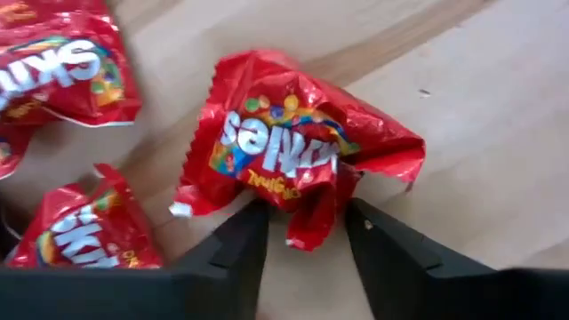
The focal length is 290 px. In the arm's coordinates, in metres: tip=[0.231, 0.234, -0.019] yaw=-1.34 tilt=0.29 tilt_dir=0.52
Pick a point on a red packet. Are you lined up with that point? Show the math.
Red packet: pixel (291, 137)
Spot straight below the gripper: (312, 212)
Gap right in the picture ≈ -0.006 m
Gap up in the picture ≈ 0.028 m
Picture right, in the arm's axes = (cos(yaw), sin(yaw)) = (cos(-1.34), sin(-1.34)) = (0.229, -0.973)
Picture up, in the arm's axes = (-sin(yaw), cos(yaw)) = (0.973, 0.229)
Move = gap right * picture right + gap up * picture up = -0.006 * (0.229, -0.973) + 0.028 * (0.973, 0.229) = (0.026, 0.012) m
Goal = tip + move = (0.231, 0.234) + (0.026, 0.012) = (0.257, 0.246) m
Distance to move = sqrt(0.026^2 + 0.012^2) = 0.029 m
Lined up (within 0.02 m)? 0.029 >= 0.02, so no
